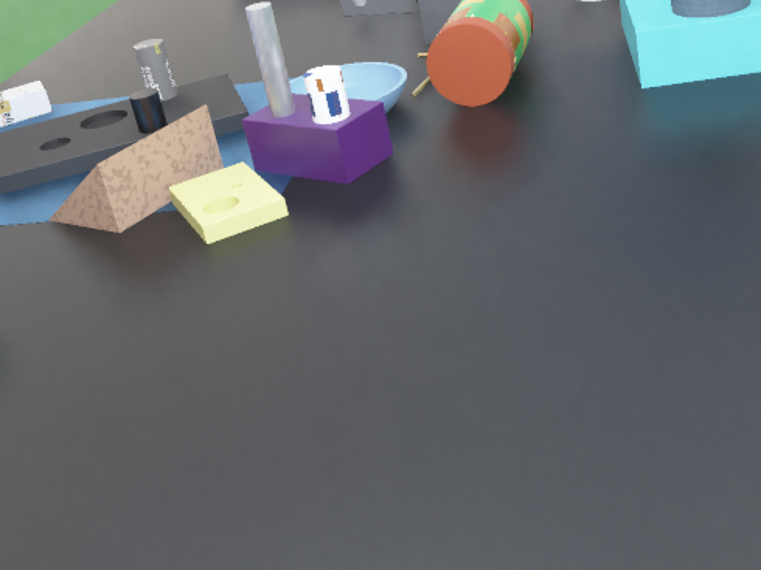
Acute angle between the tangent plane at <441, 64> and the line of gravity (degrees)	0 degrees
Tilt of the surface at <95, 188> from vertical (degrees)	0 degrees
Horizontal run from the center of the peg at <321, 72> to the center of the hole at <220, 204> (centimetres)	8.0 centimeters
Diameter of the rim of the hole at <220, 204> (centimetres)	2.1 centimeters
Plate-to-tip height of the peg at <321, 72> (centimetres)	2.7 centimeters
